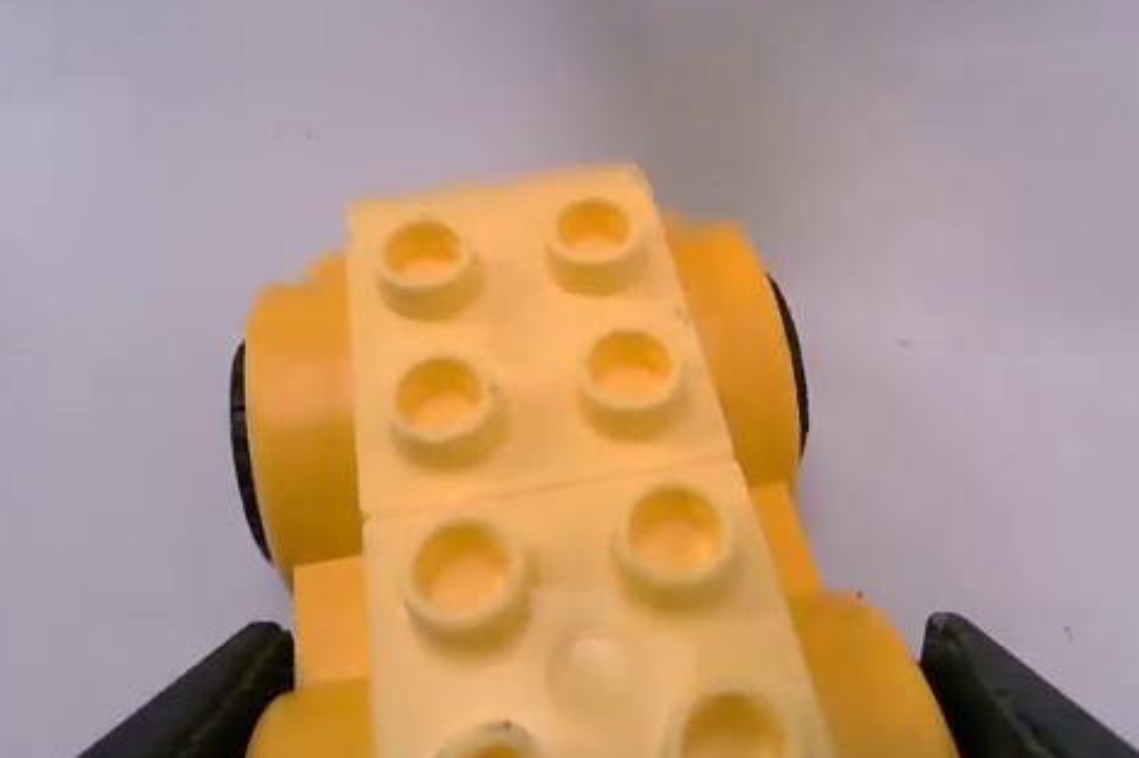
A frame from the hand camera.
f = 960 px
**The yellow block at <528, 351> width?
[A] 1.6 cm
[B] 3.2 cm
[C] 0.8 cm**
[B] 3.2 cm

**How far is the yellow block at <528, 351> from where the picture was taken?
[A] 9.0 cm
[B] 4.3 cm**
[A] 9.0 cm

